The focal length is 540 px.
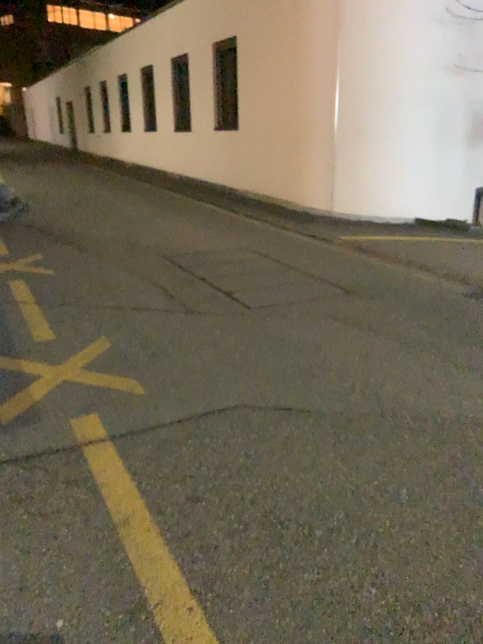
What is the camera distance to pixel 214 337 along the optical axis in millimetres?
4129

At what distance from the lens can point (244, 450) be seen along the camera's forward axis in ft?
8.92

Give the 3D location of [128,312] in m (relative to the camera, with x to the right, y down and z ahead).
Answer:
(-0.96, -0.03, 4.61)

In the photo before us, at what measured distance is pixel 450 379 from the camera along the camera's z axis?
3518mm

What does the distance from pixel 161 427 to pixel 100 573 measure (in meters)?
1.02

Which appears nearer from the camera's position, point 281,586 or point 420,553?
point 281,586

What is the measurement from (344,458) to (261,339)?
157 centimetres

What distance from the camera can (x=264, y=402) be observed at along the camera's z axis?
3195 millimetres

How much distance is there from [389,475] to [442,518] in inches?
12.9

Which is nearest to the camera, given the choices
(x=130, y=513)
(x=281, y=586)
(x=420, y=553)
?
(x=281, y=586)

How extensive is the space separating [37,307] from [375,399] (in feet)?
9.83

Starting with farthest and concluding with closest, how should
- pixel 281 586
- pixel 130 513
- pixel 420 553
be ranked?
pixel 130 513 > pixel 420 553 > pixel 281 586

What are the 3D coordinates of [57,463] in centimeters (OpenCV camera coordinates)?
(-87, 70, 257)

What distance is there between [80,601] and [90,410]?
1322 mm

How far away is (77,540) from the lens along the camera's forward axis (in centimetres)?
209

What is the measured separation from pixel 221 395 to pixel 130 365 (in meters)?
0.72

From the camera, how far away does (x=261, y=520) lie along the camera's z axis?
223 centimetres

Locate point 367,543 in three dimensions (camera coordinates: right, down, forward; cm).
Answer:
(50, 89, 212)

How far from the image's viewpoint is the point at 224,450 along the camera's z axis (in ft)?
8.92

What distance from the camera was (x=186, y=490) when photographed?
2400mm

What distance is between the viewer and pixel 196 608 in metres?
1.82

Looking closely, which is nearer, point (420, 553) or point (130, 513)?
point (420, 553)
